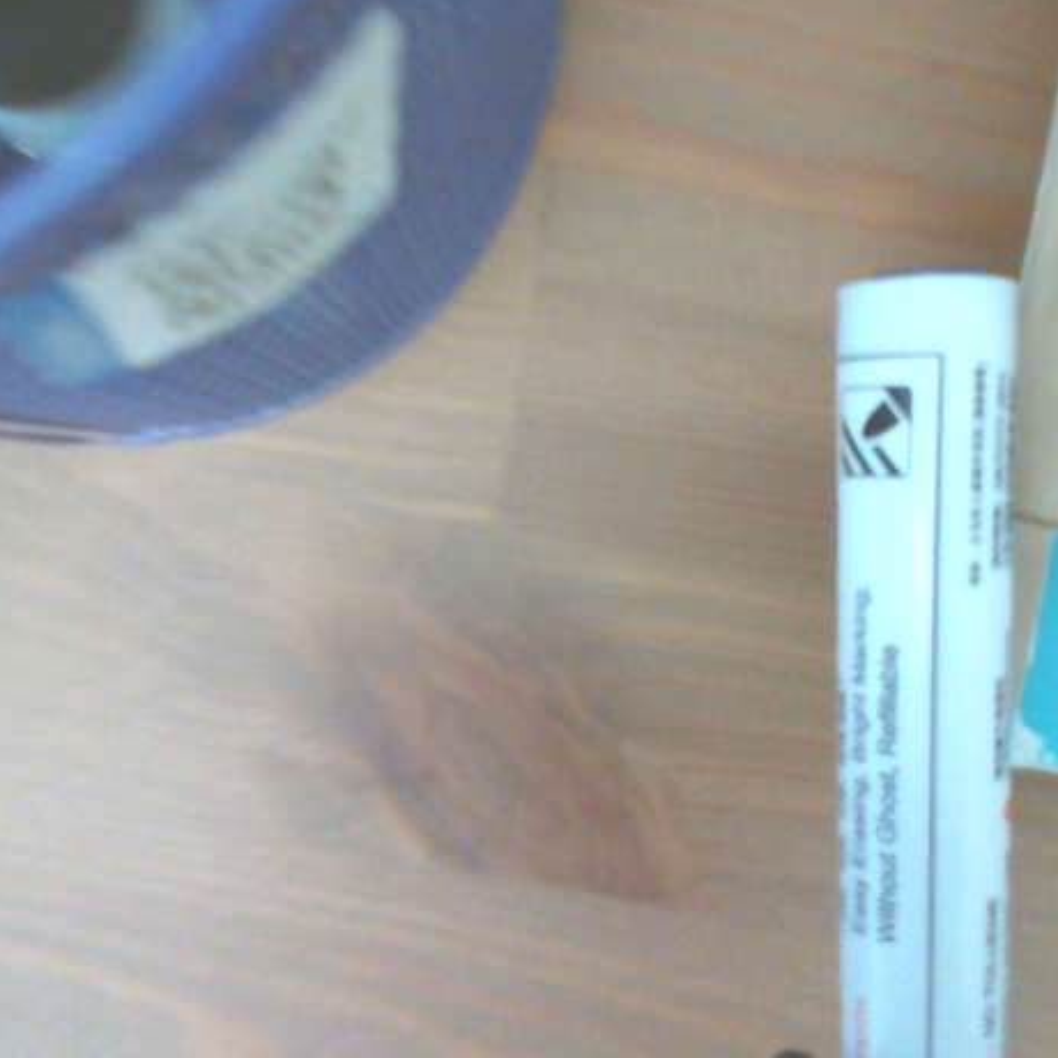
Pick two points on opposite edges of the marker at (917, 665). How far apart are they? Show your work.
Physical size ≈ 1.5 cm
Endpoints: (838, 665), (1006, 665)
Apparent size = 1006 - 838 = 168 px
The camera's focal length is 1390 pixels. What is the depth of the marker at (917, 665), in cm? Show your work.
Depth = focal length * physical size / apparent size = 1390 * 1.5 / 168 = 12.4 cm
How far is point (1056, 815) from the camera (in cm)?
18.8
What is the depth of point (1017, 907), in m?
0.189
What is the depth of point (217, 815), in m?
0.183
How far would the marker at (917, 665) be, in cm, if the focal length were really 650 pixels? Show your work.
Depth = focal length * physical size / apparent size = 650 * 1.5 / 168 = 5.8 cm
